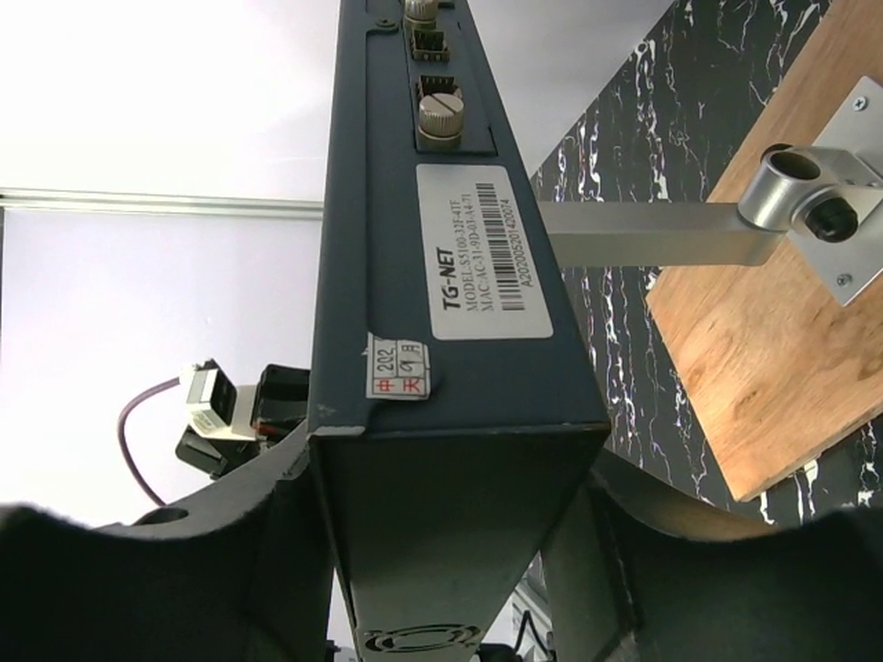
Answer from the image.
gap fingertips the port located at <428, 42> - 10 cm
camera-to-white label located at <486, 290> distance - 9 cm
